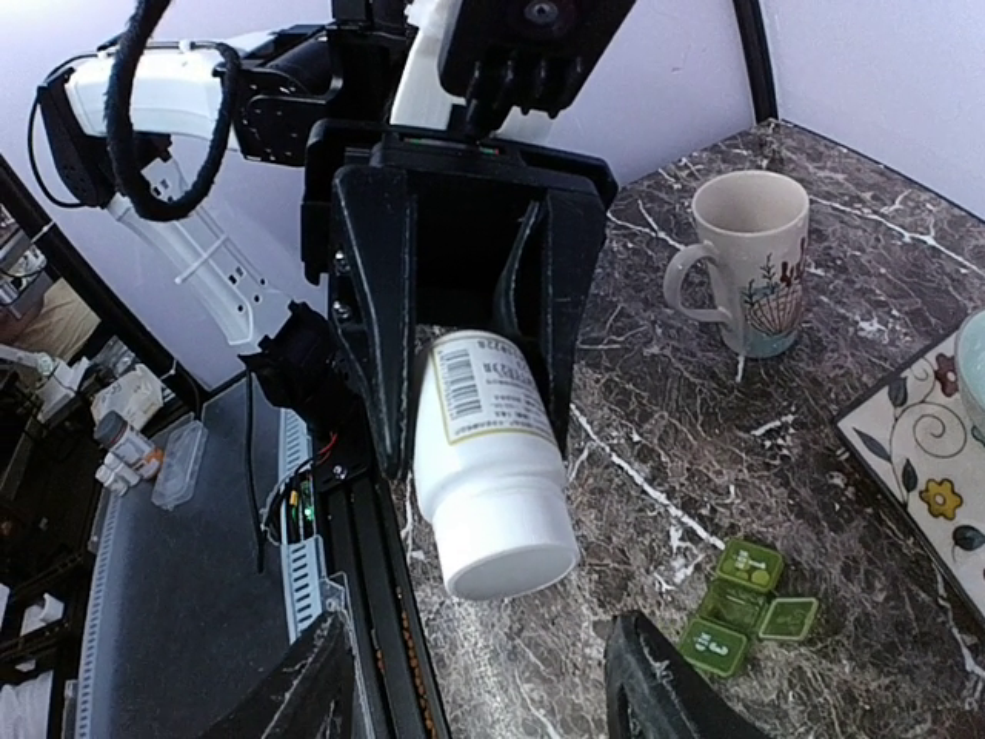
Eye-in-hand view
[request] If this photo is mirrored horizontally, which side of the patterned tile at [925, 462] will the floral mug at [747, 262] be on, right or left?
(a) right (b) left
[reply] (a)
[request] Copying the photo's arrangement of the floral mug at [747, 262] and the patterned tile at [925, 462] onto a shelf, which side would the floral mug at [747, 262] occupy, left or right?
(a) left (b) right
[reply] (a)
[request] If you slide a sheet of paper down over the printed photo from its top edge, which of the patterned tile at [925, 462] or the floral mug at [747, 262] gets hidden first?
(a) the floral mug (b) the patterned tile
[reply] (a)
